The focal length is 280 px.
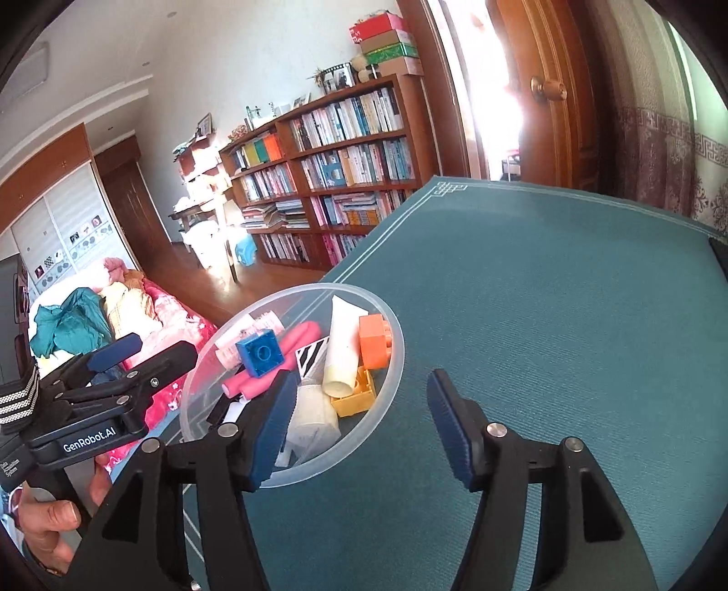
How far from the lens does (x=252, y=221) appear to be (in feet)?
6.721

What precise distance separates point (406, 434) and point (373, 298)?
131 mm

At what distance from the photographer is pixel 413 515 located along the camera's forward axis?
0.451 feet

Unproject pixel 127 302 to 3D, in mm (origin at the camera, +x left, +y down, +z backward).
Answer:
(1118, -1, -1006)

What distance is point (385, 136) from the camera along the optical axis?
1103mm

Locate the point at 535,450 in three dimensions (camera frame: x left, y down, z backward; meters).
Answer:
(-0.055, 0.046, -0.065)

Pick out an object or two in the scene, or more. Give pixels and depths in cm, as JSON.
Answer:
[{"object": "counter", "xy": [569, 296], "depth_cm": 23.4}]

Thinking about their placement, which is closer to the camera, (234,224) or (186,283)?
(234,224)

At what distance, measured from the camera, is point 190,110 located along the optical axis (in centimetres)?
195.1

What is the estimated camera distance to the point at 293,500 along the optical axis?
0.162 m

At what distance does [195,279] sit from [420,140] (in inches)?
100.24

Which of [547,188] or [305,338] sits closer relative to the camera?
[305,338]

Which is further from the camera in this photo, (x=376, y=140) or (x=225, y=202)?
(x=225, y=202)

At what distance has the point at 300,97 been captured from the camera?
4.388 feet

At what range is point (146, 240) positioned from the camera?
148.58 inches

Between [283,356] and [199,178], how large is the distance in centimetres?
267.8

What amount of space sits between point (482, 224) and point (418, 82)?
3.452 feet

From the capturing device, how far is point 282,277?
2.025 metres
